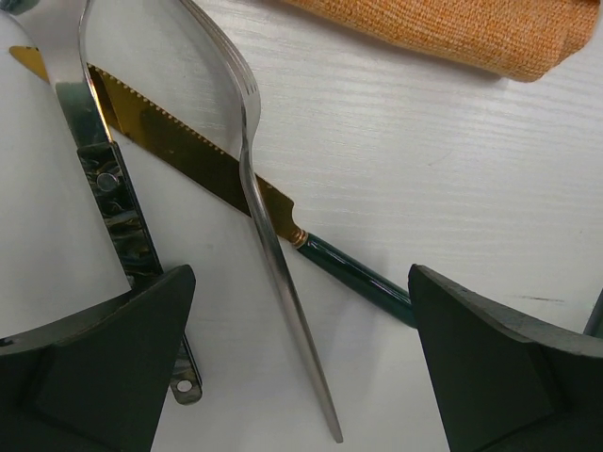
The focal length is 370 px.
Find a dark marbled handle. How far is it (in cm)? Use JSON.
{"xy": [365, 282], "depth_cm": 16.6}
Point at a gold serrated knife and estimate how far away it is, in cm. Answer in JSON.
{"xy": [130, 113], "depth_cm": 12.5}
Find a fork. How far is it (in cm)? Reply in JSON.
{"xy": [239, 71], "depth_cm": 13.1}
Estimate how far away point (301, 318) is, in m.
0.169
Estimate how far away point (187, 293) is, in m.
0.146
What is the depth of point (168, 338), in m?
0.125
